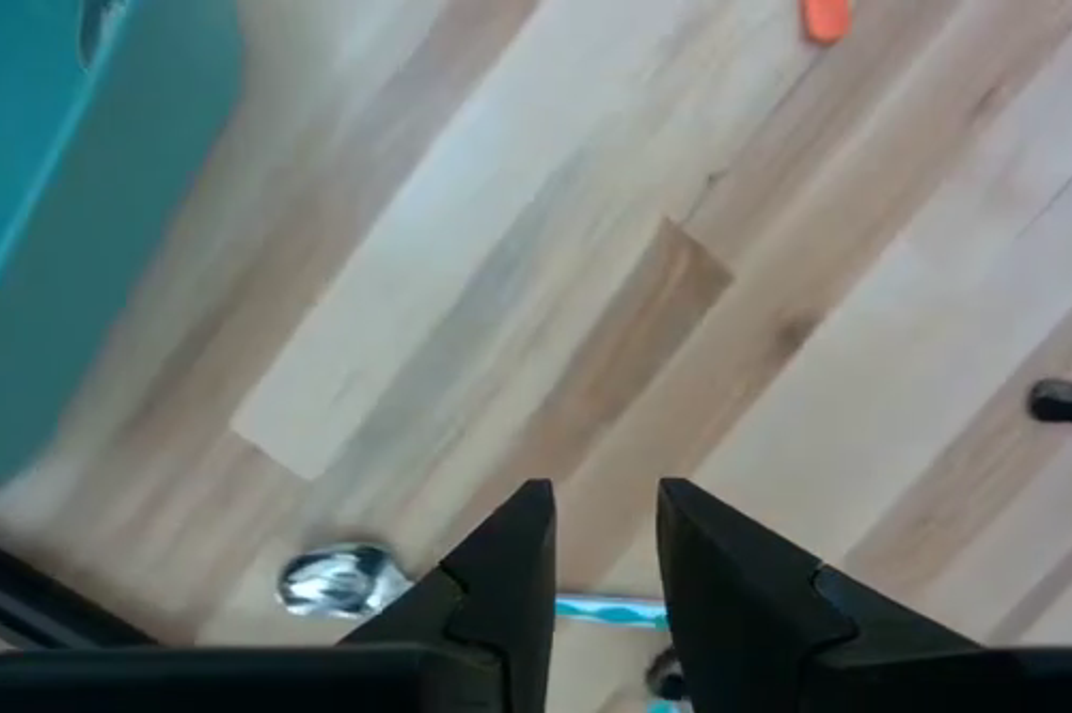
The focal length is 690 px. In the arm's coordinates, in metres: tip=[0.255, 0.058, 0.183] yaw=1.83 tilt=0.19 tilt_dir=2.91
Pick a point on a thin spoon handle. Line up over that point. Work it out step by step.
Thin spoon handle: at (1064, 402)
Spot straight below the gripper: (529, 355)
Offset right in the image: about 0.245 m
Offset up in the image: about -0.025 m
Image right, in the arm's axes = (cos(yaw), sin(yaw)) = (cos(1.83), sin(1.83)) = (-0.256, 0.967)
Image up, in the arm's axes = (-sin(yaw), cos(yaw)) = (-0.967, -0.256)
Move = offset right * image right + offset up * image up = 0.245 * (-0.256, 0.967) + (-0.025) * (-0.967, -0.256) = (-0.039, 0.243) m
Target = tip + move = (0.255, 0.058) + (-0.039, 0.243) = (0.216, 0.301) m
Length of the move = sqrt((-0.039)^2 + 0.243^2) = 0.246 m
Already lined up (within 0.02 m)? 0.246 >= 0.02, so no
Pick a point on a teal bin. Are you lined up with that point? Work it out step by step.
Teal bin: at (45, 105)
Spot straight below the gripper: (529, 355)
Offset right in the image: about -0.183 m
Offset up in the image: about 0.099 m
Image right, in the arm's axes = (cos(yaw), sin(yaw)) = (cos(1.83), sin(1.83)) = (-0.256, 0.967)
Image up, in the arm's axes = (-sin(yaw), cos(yaw)) = (-0.967, -0.256)
Move = offset right * image right + offset up * image up = -0.183 * (-0.256, 0.967) + 0.099 * (-0.967, -0.256) = (-0.049, -0.202) m
Target = tip + move = (0.255, 0.058) + (-0.049, -0.202) = (0.206, -0.144) m
Length of the move = sqrt((-0.049)^2 + (-0.202)^2) = 0.208 m
Lined up (within 0.02 m)? 0.208 >= 0.02, so no
